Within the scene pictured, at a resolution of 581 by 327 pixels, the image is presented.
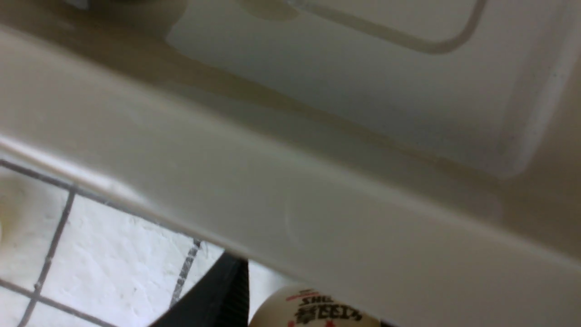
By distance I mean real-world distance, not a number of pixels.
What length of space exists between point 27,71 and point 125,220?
0.314ft

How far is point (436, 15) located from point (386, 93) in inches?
1.22

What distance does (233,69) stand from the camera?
0.462ft

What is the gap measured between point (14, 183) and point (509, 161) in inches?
6.61

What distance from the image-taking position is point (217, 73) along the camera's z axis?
0.139m

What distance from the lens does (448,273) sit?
0.048 metres

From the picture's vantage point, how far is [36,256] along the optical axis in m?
0.143

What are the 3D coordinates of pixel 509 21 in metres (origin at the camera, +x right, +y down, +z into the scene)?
(0.069, -0.049, 0.136)

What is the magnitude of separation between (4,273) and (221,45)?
10.9cm

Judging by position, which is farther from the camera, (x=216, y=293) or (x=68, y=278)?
(x=68, y=278)

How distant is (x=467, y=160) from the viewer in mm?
133

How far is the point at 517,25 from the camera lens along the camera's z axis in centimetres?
13.6

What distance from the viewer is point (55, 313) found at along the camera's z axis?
14.1 centimetres

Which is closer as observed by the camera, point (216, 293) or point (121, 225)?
point (216, 293)

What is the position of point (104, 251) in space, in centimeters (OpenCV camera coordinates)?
(-6.6, 2.8, 14.1)

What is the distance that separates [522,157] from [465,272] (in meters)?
0.101

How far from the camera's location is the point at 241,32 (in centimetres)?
14.2

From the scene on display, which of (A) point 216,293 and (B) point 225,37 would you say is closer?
(A) point 216,293

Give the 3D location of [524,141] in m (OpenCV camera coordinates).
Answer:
(0.072, -0.009, 0.133)

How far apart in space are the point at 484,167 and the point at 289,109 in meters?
0.066

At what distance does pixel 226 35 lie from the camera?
5.60 inches
